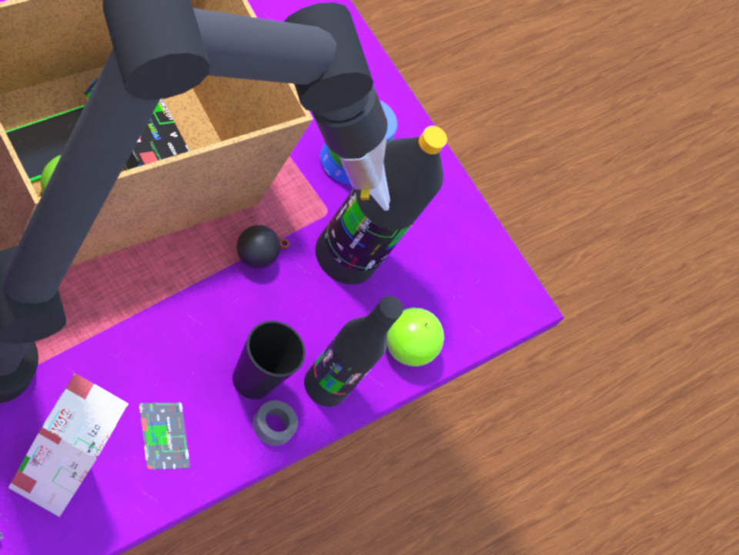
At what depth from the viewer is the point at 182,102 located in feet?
8.313

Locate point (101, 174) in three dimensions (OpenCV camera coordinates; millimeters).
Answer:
(-259, -100, 1831)

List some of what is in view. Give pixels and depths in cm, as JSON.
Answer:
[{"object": "bottle", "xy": [352, 354], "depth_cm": 228.8}]

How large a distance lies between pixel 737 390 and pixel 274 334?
4.858 ft

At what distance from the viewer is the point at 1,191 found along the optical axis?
2.210 meters

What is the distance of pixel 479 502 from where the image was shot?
3260 millimetres

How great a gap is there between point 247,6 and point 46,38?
10.02 inches

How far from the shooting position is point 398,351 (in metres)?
2.435

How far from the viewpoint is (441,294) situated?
2.549m

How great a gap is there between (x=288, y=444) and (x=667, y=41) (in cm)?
184.7

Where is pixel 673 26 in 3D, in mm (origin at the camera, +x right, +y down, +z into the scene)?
(633, -522, 3942)

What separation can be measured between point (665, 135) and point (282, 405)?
1.658 meters

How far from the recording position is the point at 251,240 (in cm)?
241.8

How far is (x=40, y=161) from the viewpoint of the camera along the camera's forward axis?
7.891ft

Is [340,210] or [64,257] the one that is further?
[340,210]

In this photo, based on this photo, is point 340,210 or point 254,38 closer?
point 254,38

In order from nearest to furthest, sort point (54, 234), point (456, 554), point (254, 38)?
point (254, 38) < point (54, 234) < point (456, 554)

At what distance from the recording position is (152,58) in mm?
1633
